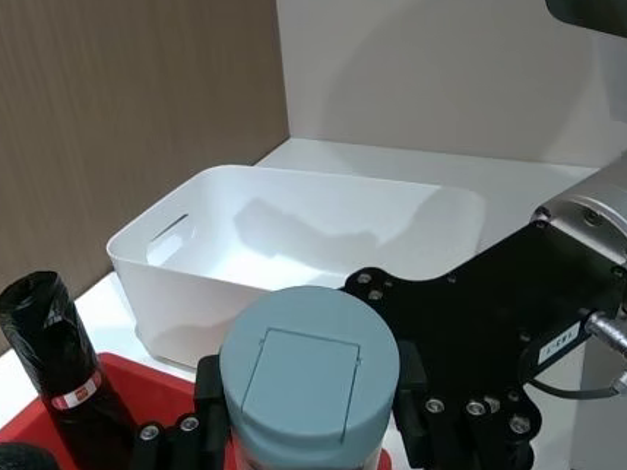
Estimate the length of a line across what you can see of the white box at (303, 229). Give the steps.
Real size ≈ 29.6 cm
Edge pixels: (126, 295), (426, 184)
Apparent size = √((426 - 126)² + (295 - 184)²) = 320 px
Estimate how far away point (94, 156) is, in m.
0.630
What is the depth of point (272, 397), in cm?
15.3
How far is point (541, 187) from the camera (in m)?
0.750
